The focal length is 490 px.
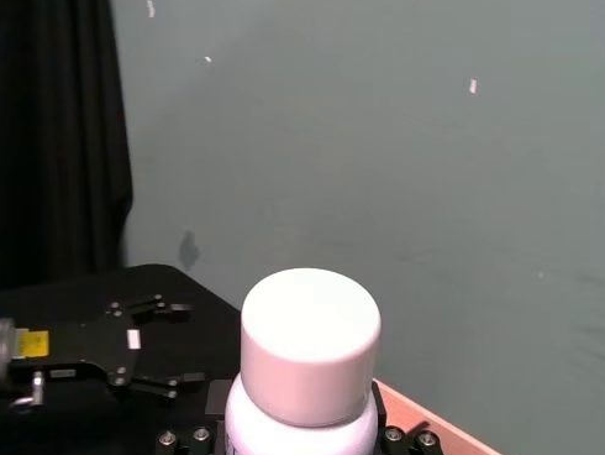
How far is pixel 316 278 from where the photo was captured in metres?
0.13

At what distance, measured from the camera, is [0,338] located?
1.139ft

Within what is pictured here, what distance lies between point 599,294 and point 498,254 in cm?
8.6

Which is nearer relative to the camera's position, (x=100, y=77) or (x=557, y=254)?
(x=557, y=254)

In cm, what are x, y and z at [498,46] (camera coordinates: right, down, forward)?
(16.8, -15.5, 43.3)

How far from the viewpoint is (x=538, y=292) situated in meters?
0.44

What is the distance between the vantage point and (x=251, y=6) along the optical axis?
65.1 cm

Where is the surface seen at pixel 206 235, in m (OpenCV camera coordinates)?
(-0.162, 0.014, 0.813)

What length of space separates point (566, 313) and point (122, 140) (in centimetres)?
83.7

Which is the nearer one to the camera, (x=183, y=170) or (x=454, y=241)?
(x=454, y=241)

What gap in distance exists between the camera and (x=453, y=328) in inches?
19.74

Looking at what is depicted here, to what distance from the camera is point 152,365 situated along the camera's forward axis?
59.7 centimetres

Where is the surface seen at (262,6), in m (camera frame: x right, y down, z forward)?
(-0.053, -0.286, 0.638)

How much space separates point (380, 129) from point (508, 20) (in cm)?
15.6

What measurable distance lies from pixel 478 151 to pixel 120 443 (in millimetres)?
443

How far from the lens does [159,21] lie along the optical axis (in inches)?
32.40

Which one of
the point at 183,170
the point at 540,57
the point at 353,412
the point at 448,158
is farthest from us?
the point at 183,170

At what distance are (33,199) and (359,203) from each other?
2.265 ft

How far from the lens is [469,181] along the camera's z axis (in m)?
0.47

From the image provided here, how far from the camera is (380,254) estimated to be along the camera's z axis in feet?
1.82

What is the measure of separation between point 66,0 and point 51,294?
1.747ft

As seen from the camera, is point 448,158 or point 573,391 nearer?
point 573,391

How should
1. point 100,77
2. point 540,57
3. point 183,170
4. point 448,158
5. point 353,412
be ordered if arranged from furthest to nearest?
point 100,77, point 183,170, point 448,158, point 540,57, point 353,412
